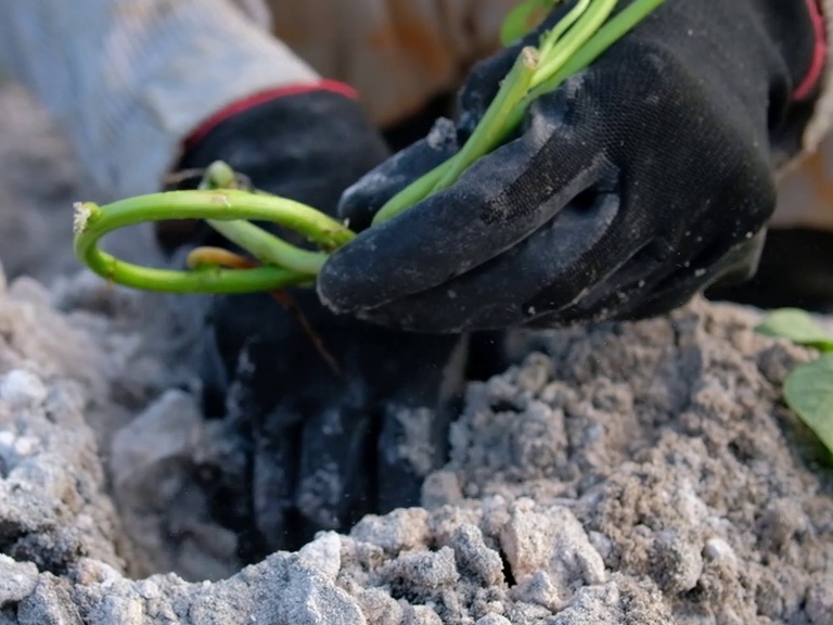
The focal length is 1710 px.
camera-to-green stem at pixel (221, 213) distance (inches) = 25.9
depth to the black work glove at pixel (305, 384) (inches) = 29.8
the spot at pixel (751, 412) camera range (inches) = 27.9
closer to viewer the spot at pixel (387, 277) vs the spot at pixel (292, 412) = spot at pixel (387, 277)
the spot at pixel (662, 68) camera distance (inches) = 26.5
